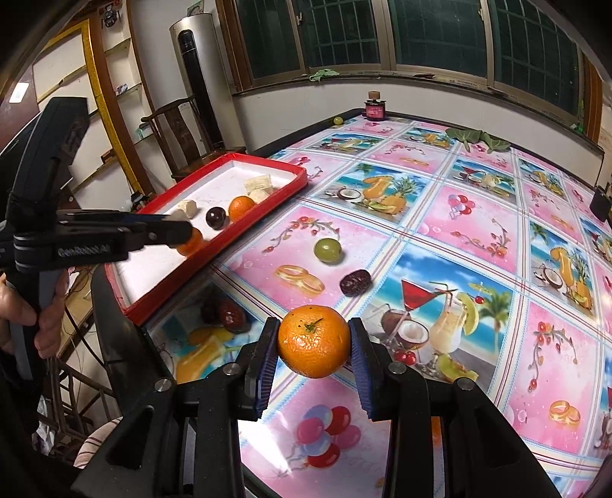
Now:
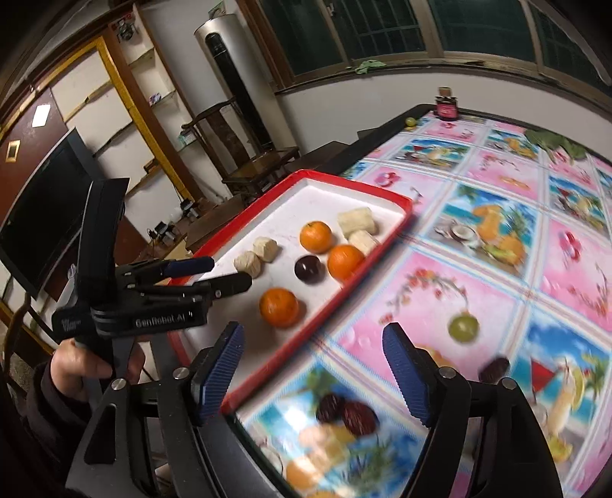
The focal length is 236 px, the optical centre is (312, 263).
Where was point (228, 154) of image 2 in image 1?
[180, 150]
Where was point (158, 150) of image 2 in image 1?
[116, 141]
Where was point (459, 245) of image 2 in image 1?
[343, 201]
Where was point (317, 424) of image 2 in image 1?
[203, 326]
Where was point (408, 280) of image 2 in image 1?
[292, 224]
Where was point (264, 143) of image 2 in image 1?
[215, 142]
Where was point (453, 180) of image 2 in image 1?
[355, 160]
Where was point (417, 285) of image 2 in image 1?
[298, 227]
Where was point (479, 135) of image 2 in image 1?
[398, 130]
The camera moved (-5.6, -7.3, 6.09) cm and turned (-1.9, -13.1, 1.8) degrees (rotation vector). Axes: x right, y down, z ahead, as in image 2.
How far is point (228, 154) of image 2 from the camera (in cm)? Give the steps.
Same point in image 1: (180, 150)
Lens distortion: too large to triangulate
Depth by eye ≈ 149.9 cm
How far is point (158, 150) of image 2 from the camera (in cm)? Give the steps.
Same point in image 1: (116, 141)
Lens distortion: too large to triangulate
Depth by eye ≈ 140.5 cm
